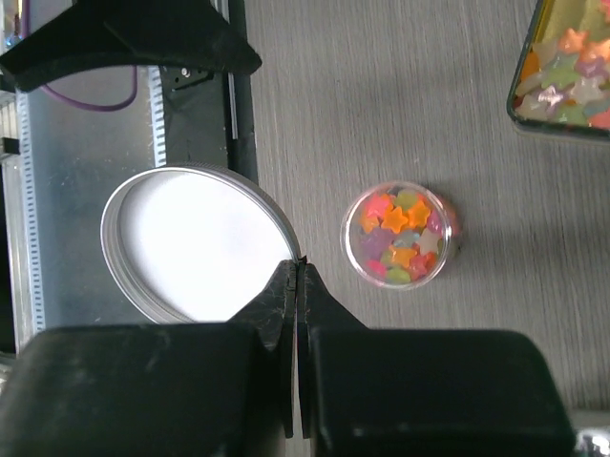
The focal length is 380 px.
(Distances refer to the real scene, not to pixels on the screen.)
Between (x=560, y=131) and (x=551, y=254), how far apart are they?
9.3cm

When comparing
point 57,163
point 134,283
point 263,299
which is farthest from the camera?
point 57,163

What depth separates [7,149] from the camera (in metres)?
0.683

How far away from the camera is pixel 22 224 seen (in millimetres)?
702

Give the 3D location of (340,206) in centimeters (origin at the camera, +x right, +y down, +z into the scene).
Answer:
(3.5, -2.1, 36.6)

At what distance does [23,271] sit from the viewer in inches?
27.78

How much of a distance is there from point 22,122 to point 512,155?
31.81 inches

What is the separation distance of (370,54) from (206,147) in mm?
218

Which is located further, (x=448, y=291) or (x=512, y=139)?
(x=448, y=291)

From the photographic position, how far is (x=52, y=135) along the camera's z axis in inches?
25.03

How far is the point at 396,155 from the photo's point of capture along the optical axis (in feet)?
1.097

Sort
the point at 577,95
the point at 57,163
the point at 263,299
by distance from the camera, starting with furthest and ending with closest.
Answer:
the point at 57,163 → the point at 577,95 → the point at 263,299

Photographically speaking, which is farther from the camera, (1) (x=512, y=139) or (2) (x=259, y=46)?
(2) (x=259, y=46)

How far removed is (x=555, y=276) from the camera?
0.276m

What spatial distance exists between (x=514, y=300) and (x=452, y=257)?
57 mm

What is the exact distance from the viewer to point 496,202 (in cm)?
29.5

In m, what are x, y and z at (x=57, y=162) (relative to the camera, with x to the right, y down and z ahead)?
(-0.420, -0.112, 0.629)

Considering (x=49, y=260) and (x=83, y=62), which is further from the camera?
(x=49, y=260)

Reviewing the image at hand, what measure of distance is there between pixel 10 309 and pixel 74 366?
0.933 metres

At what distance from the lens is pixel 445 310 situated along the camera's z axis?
0.318m

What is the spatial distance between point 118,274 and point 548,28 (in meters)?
0.308

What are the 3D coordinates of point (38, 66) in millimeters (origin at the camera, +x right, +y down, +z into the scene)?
(-120, -73, 167)

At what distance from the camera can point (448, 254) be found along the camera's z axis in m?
0.299
